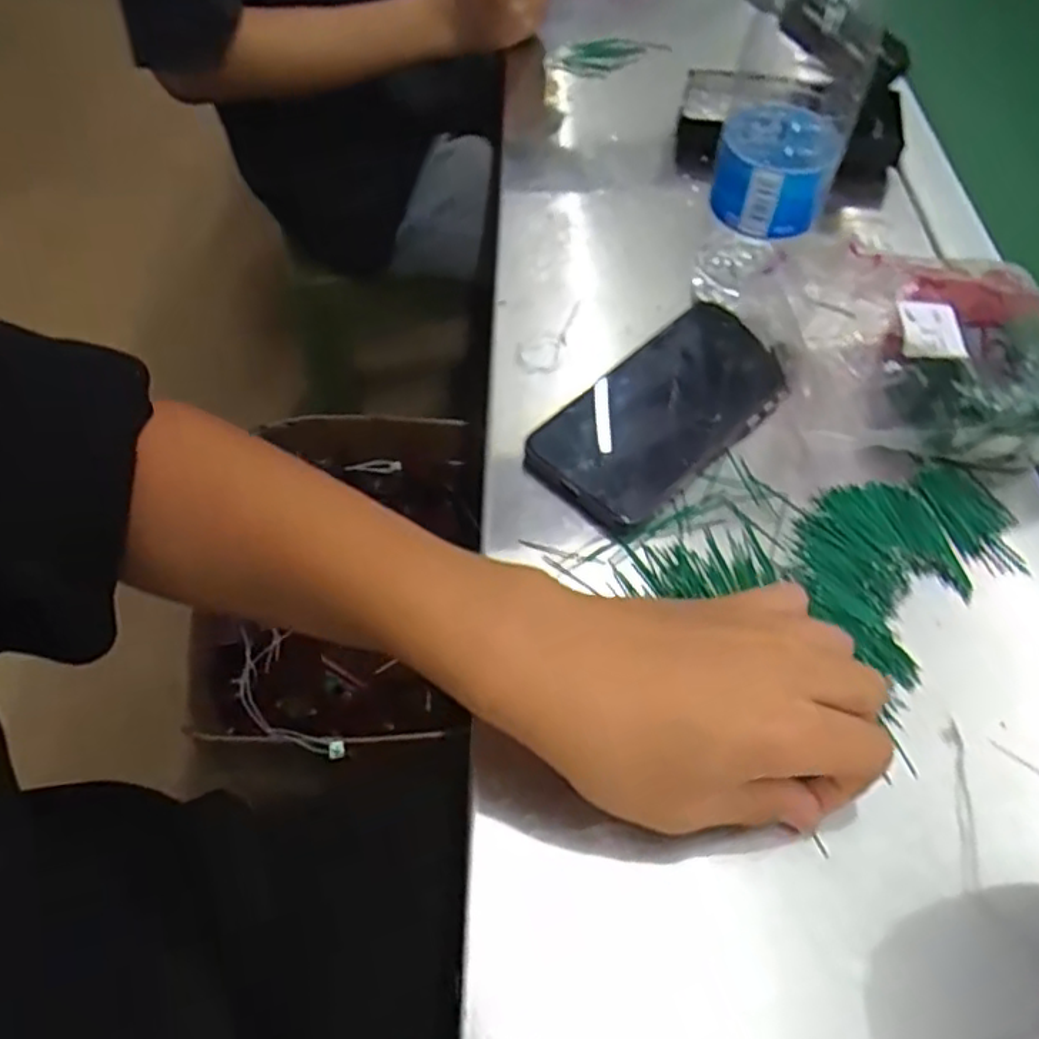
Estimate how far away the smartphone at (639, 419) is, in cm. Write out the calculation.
Edge pixels: (564, 501), (754, 333)
Real size parallel to the image plane: about 14.1 cm
Apparent size = sqrt((754 - 564)^2 + (501 - 333)^2) = 254 px
Focal length: about 790 px
Distance from the camera = focal length * real size / apparent size = 790 * 14.1 / 254 = 43.9 cm
